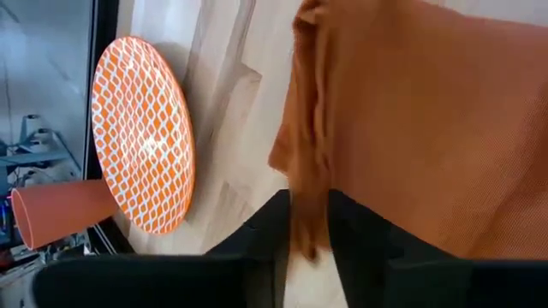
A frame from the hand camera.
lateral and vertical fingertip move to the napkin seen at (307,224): right 0.1 in, down 0.5 in
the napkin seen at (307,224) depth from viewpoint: 4.6 in
